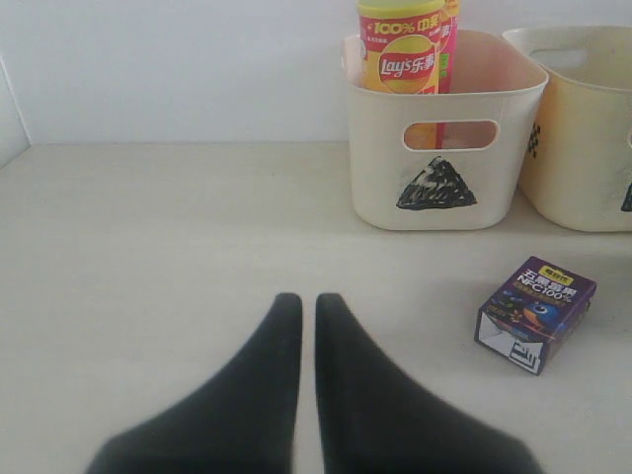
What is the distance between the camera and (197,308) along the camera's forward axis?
0.403 m

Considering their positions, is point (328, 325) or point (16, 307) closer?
point (328, 325)

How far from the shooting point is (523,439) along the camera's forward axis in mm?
294

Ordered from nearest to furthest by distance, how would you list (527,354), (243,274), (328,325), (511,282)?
(328,325), (527,354), (511,282), (243,274)

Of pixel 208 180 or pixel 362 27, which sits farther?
pixel 208 180

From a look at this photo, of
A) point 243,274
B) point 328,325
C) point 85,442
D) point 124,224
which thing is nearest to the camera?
point 328,325

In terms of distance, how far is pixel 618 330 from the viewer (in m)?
0.365

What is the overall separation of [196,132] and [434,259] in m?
0.405

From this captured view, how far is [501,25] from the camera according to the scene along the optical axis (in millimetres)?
605

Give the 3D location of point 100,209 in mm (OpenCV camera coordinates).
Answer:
(-241, -6, 551)

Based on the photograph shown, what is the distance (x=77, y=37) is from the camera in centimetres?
63.1

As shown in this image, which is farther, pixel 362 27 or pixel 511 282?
pixel 362 27

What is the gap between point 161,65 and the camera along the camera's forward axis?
64.5 cm

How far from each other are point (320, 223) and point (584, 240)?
0.830 feet

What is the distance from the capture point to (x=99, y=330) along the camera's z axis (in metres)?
0.388

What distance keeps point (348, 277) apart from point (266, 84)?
0.335m

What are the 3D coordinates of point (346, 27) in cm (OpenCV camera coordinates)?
(4.0, -23.5, 61.0)

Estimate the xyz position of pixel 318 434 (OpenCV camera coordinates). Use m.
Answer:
(0.003, 0.137, 0.305)

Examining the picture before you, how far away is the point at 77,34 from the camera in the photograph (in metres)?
0.629

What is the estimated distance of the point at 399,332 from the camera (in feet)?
1.220

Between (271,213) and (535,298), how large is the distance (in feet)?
0.917

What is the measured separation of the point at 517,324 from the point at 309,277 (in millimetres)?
175

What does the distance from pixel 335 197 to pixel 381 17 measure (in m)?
0.222
